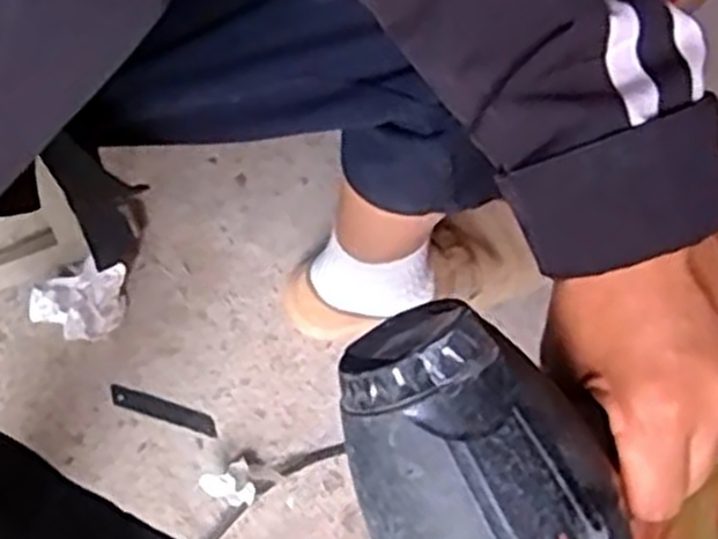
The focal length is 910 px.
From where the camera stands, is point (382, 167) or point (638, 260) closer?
point (638, 260)

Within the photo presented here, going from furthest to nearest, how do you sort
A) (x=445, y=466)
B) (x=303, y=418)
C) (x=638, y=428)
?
(x=303, y=418)
(x=638, y=428)
(x=445, y=466)

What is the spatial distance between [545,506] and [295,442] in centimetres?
50.0

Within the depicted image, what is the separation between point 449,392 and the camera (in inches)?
11.73

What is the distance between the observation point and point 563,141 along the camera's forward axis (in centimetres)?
33.7

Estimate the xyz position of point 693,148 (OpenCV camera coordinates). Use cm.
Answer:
(12.1, -4.4, 33.5)

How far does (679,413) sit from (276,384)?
1.664ft

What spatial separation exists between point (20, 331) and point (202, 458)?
0.640 ft

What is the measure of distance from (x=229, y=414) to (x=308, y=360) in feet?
0.270

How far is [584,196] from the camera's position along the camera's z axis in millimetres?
334

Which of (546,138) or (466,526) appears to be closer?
(466,526)

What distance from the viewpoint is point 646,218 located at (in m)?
0.330

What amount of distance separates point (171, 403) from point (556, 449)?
1.765 feet

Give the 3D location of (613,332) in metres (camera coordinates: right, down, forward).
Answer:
(0.094, 0.023, 0.339)

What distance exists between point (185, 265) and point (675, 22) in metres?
0.555

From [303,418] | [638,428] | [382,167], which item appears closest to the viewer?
[638,428]

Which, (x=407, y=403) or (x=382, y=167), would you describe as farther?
(x=382, y=167)

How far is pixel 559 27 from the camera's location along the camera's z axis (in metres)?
0.327

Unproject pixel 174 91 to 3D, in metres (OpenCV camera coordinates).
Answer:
(-0.095, -0.091, 0.467)

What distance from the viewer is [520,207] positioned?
35.7 centimetres

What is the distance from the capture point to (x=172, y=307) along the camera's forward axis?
80.7 cm

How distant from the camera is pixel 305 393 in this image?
0.790 m

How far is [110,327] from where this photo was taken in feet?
2.540
